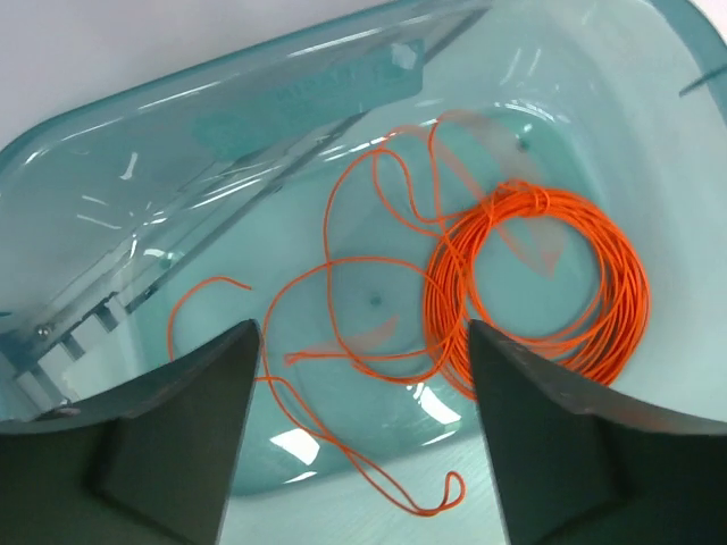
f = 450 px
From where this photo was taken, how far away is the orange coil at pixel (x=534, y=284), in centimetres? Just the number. 27.0
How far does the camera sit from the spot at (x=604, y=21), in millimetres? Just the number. 213
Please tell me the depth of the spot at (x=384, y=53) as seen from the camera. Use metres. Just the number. 0.216
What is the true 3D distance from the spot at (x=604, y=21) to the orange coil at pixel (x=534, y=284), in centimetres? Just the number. 14.1
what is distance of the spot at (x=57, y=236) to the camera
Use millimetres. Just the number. 234
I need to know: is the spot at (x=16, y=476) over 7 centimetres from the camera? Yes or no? No
